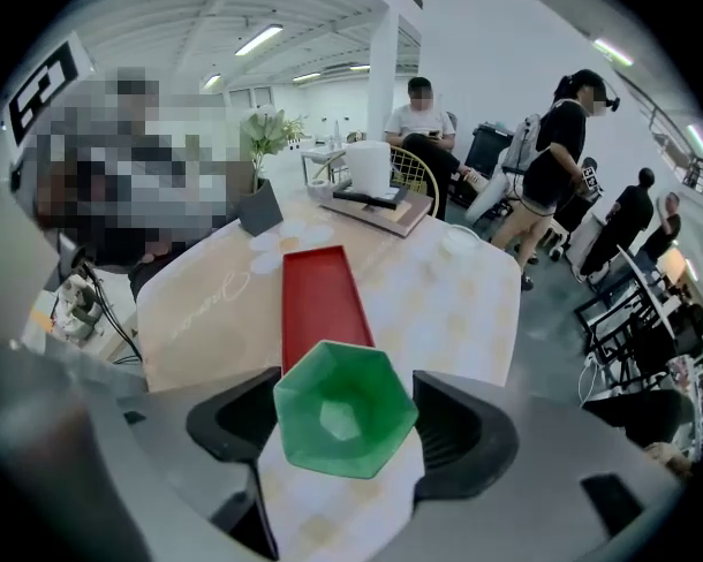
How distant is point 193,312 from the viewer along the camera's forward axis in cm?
22.3

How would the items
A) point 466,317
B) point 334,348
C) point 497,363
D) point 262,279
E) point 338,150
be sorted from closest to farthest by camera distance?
point 334,348 < point 497,363 < point 466,317 < point 262,279 < point 338,150

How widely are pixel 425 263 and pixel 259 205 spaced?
1.130 ft

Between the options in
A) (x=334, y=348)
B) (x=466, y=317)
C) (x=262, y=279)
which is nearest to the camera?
(x=334, y=348)

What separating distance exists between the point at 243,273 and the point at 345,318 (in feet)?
0.653

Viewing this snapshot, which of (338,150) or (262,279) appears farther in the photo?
(338,150)

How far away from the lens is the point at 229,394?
0.203 ft

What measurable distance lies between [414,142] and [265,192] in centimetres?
114.0

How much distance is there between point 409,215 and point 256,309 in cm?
32.4

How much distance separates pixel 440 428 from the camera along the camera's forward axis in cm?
6.8

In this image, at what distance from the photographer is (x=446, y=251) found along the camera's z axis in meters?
0.220

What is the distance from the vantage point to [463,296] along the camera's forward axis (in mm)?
243

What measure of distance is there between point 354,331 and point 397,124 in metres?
1.737

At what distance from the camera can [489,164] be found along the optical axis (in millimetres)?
1453

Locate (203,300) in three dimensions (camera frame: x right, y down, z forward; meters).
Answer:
(-0.249, 0.032, 0.239)

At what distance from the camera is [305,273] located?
0.880 feet

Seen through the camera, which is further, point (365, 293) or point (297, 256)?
point (297, 256)

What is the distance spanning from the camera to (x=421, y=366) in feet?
0.596

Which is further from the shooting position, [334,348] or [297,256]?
[297,256]

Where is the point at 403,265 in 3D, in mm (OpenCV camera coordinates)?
(88, -26, 285)

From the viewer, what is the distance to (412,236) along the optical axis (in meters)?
0.336

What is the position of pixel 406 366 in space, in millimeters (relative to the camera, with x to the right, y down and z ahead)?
(63, 98, 183)

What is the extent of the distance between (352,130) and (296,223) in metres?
4.591
